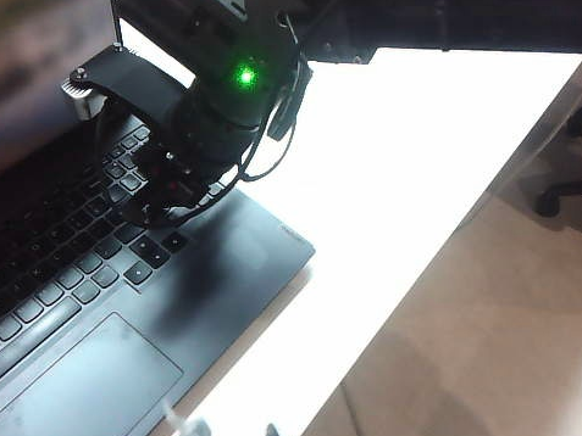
**Question:** Compare the point at [295, 152] with the point at [172, 152]: which one is closer to the camera?
**Answer:** the point at [172, 152]

**Question:** What is the direct line distance between the point at [295, 152] and the point at [247, 337]?
**Answer:** approx. 0.215 m

**Question:** How far does the camera sit from the point at [57, 368]?
**Answer:** approx. 0.404 m

**Question:** what depth is the point at [44, 31] at
**Answer:** approx. 0.421 m

**Question:** what's the real distance the point at [44, 31] to the point at [312, 28]
**Answer:** approx. 0.241 m

